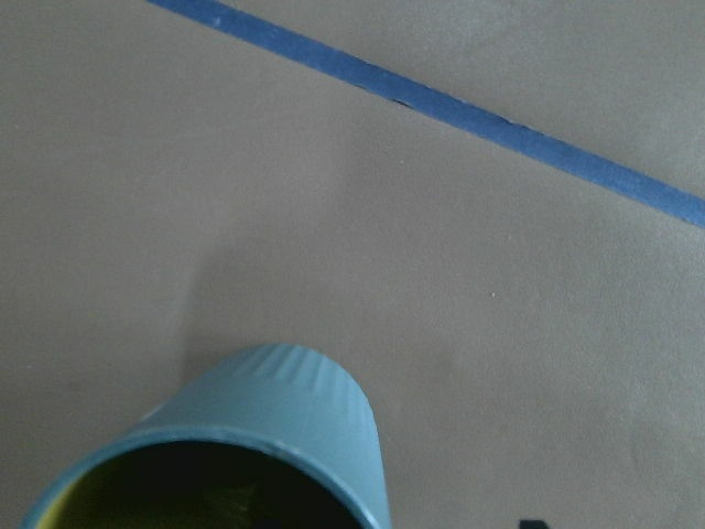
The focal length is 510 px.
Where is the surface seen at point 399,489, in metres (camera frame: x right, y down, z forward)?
(0.018, 0.089, 0.200)

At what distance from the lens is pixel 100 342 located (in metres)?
0.198

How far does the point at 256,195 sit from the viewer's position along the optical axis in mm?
195

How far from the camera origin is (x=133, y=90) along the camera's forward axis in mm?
194

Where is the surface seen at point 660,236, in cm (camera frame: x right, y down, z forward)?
(11.7, -1.0, 19.4)

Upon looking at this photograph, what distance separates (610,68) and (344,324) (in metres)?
0.140

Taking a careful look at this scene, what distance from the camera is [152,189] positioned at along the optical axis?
195mm

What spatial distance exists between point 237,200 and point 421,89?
8.2cm

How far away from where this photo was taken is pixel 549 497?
7.87 inches

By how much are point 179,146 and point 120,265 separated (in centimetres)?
5.1

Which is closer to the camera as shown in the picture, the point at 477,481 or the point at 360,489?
the point at 360,489

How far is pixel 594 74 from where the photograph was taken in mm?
191

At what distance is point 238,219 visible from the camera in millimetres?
196

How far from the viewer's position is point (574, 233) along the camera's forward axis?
0.639 feet

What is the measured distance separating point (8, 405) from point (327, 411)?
0.450ft

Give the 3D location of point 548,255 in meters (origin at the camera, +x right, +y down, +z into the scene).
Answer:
(0.074, -0.003, 0.195)

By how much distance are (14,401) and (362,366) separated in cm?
13.8

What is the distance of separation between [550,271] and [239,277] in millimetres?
120

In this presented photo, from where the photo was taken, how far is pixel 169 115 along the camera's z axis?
0.636 ft

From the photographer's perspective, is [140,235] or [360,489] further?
[140,235]

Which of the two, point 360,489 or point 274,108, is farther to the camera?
point 274,108
